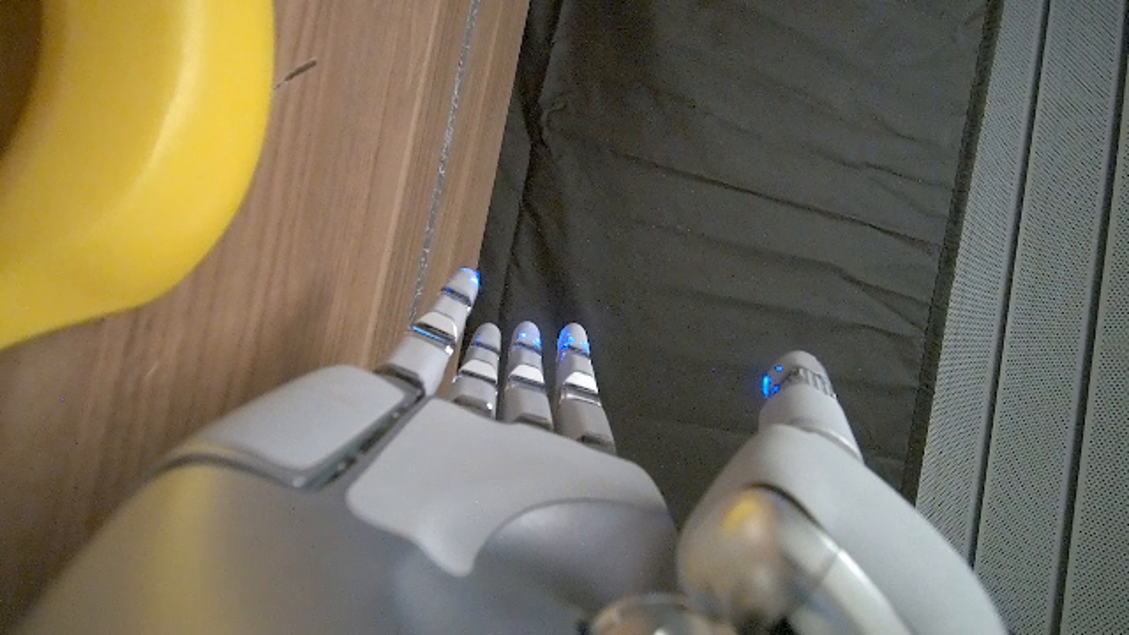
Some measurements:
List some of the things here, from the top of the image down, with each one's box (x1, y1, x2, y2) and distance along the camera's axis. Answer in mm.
- black fabric sheet: [471, 0, 984, 520], 655 mm
- gray perforated panel: [917, 0, 1044, 554], 1154 mm

